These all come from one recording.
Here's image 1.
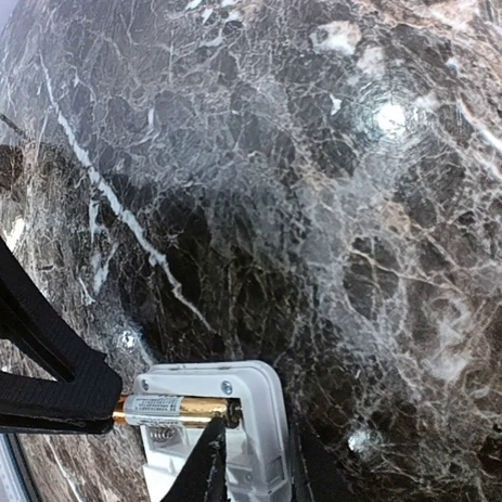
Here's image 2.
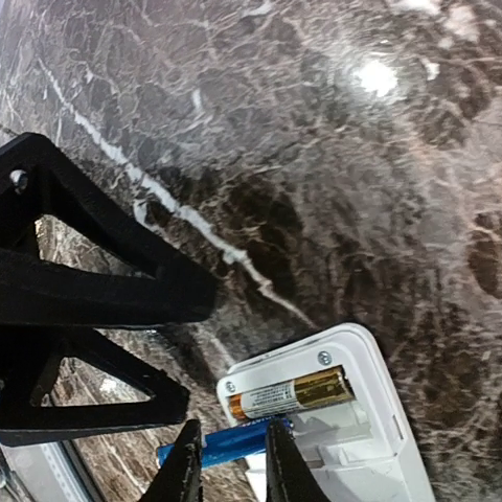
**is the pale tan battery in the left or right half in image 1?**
left

